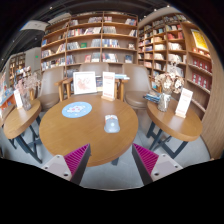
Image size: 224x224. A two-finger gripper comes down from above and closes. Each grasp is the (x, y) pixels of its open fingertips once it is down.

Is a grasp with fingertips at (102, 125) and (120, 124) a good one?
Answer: Yes

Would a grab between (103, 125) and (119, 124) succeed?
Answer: Yes

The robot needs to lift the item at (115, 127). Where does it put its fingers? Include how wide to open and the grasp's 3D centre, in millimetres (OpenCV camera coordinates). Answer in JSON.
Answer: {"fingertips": [[103, 124], [119, 123]], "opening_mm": 80, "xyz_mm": [-3, 59, 424]}

